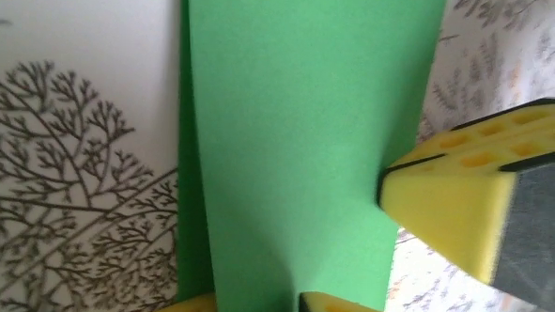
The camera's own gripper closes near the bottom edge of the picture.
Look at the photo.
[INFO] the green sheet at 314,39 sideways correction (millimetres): 12 right
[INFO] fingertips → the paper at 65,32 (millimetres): 75
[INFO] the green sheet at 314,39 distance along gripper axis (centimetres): 2.3
